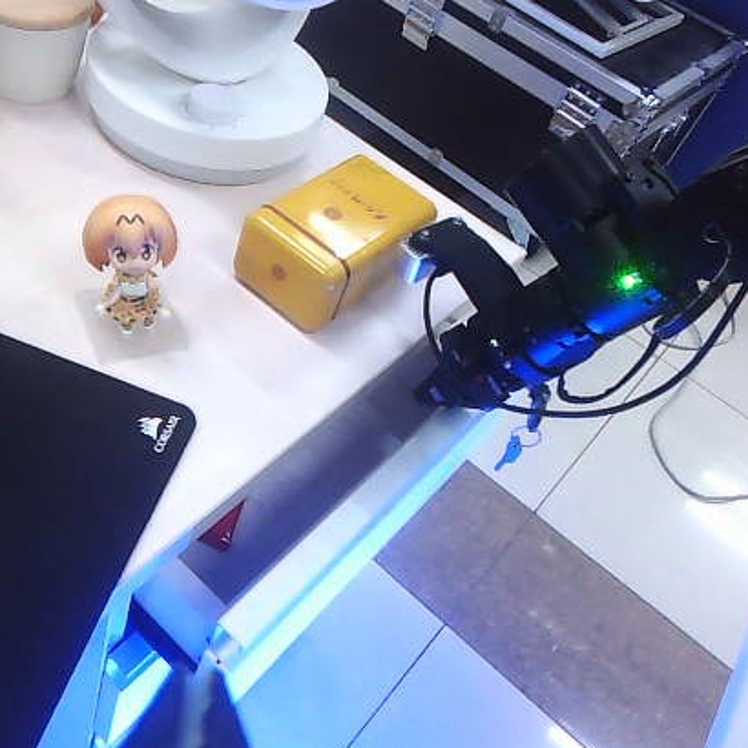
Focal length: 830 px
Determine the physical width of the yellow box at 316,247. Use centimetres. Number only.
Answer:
8.7
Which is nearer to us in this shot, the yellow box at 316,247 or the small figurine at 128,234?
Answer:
small figurine
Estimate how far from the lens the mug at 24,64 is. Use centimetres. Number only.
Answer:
65.9
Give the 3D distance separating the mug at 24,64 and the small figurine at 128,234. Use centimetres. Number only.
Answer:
26.7
